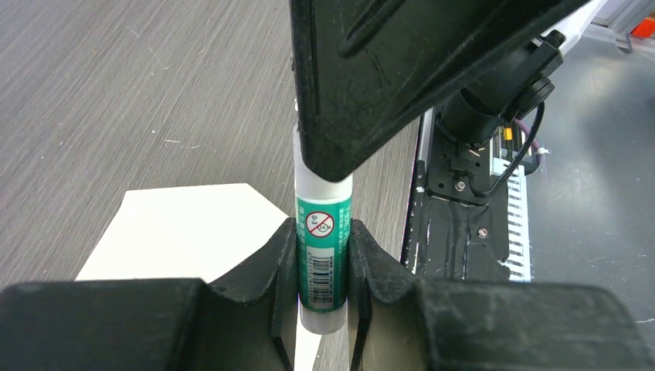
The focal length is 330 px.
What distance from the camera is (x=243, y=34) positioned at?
448 millimetres

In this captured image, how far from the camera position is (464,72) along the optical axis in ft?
0.23

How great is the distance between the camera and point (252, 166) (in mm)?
359

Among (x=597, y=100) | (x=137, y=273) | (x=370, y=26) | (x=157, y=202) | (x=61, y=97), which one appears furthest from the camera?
(x=597, y=100)

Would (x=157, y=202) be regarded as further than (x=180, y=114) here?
No

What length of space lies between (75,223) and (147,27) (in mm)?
274

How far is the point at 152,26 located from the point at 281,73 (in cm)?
18.5

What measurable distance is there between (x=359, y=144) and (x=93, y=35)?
0.49 metres

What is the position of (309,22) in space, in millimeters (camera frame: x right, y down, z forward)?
(-4, -34, 68)

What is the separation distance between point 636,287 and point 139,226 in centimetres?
50.0

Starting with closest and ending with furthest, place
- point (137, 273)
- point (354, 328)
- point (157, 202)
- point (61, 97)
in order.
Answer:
point (354, 328), point (137, 273), point (157, 202), point (61, 97)

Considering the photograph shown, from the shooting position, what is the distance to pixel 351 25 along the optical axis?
0.225ft

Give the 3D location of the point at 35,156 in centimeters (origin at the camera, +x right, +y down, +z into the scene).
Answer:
(-29.7, -3.2, 33.7)

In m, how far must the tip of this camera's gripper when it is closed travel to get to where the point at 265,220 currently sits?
0.18

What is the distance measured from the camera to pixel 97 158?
0.34 m

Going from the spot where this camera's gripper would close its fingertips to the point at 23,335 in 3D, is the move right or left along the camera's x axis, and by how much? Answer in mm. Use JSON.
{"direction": "left", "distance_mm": 26}

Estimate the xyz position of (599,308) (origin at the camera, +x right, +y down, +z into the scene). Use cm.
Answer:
(2.7, 1.2, 3.3)

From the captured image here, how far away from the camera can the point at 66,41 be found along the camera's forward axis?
41.0cm

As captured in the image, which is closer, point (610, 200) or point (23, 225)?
point (23, 225)

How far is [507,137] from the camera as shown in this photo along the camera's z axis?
16.41 inches

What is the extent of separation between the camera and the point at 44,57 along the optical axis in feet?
1.29

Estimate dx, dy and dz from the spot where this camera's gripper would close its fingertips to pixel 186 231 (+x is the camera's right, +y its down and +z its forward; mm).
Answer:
(-130, 23, 164)

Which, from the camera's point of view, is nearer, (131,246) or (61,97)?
(131,246)

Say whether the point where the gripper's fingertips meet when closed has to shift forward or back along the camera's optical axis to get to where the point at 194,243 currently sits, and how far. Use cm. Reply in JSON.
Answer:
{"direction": "forward", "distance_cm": 16.1}

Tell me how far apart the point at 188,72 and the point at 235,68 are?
0.187 ft

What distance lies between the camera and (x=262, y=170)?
35.8cm

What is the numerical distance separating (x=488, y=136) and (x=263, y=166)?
0.26 m
